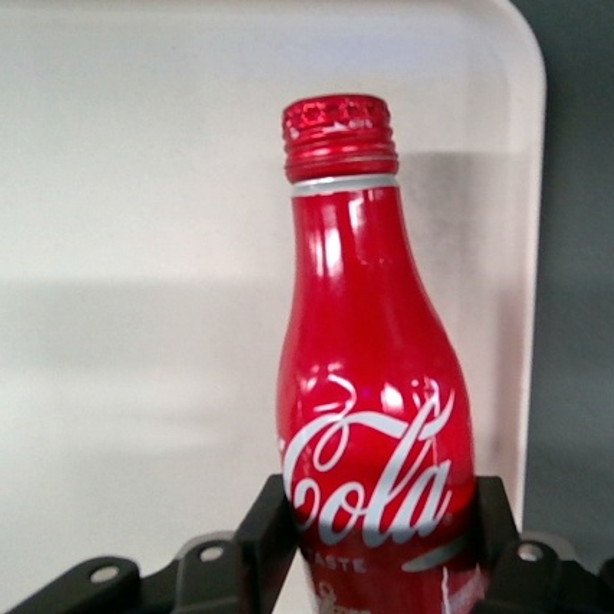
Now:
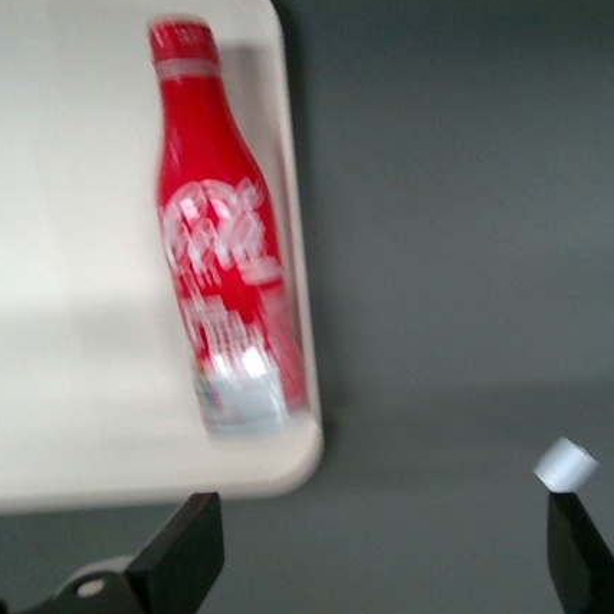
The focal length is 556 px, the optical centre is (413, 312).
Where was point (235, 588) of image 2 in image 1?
out of view
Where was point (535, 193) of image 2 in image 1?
out of view
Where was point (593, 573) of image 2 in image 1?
on the gripper
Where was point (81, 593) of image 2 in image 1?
on the gripper
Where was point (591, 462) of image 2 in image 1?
out of view
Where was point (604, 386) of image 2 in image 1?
out of view
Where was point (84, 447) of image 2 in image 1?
out of view
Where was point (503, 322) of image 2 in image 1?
out of view
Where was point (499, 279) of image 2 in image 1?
out of view
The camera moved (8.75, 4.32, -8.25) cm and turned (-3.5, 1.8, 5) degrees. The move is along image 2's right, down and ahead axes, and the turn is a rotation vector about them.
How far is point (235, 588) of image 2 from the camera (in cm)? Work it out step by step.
Same point in image 1: out of view, so can't triangulate
Depth by eye ~ 32.2 cm
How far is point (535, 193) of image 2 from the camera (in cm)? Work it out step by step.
Same point in image 1: out of view, so can't triangulate
Depth by eye ~ 28.6 cm
